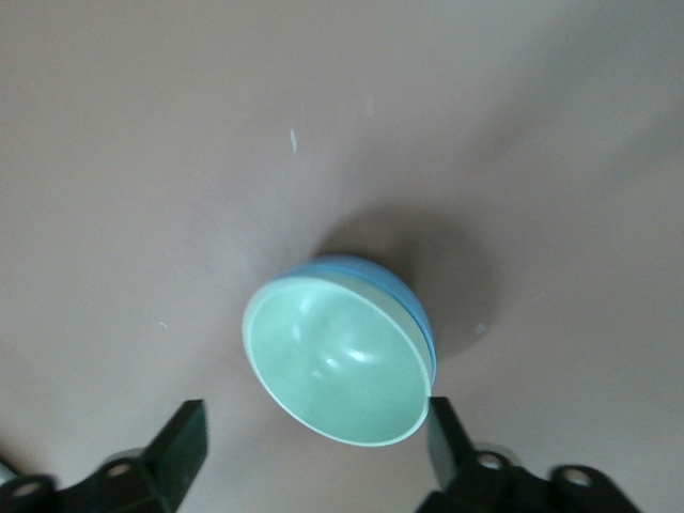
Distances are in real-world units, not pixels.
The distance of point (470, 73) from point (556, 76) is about 0.044m.
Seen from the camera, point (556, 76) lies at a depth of 0.219m.
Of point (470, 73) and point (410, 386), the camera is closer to point (470, 73).
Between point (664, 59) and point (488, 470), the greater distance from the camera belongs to point (664, 59).
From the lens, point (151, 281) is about 0.368m away.
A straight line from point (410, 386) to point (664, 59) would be 0.228m long.
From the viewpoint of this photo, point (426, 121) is 0.248m away.
